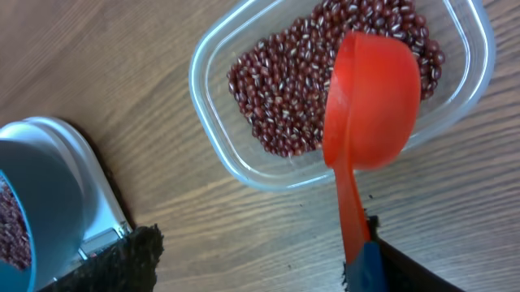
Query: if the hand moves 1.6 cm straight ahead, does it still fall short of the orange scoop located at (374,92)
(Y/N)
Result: Y
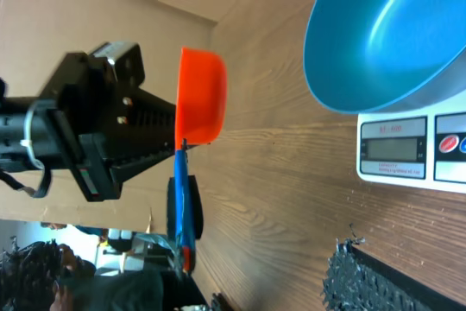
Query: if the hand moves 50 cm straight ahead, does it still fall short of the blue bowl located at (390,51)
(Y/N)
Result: N
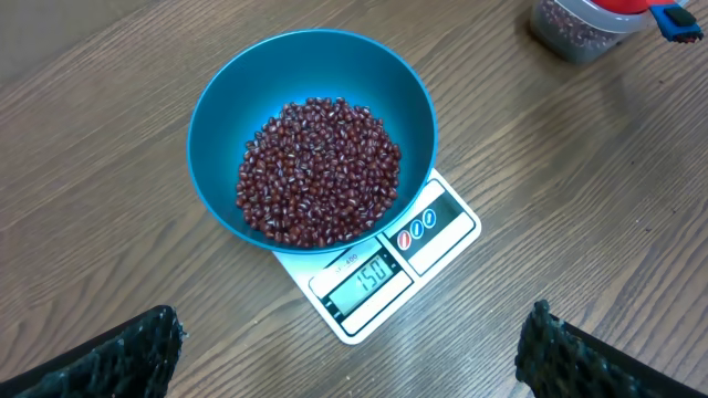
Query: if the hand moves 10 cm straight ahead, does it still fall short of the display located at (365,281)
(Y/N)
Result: Y
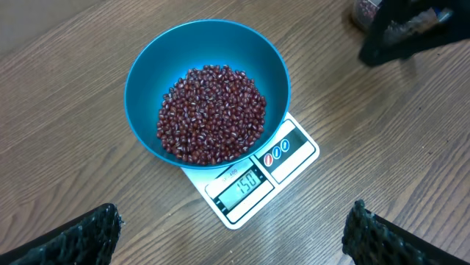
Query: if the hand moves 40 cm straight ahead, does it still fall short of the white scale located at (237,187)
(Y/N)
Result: N
